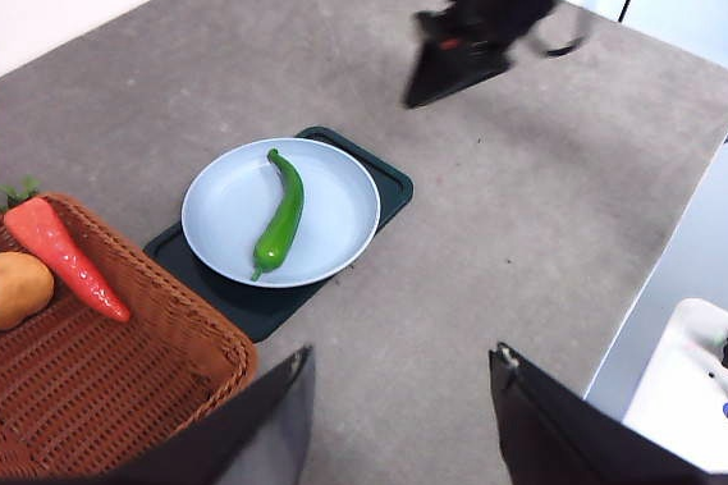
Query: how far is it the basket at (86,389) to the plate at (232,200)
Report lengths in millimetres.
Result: 235 millimetres
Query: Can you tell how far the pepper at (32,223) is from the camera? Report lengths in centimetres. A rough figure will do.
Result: 51 centimetres
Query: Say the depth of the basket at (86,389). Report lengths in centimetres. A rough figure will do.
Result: 48 centimetres
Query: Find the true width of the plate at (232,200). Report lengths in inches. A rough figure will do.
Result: 8 inches
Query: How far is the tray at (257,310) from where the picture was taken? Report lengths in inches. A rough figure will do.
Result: 22 inches
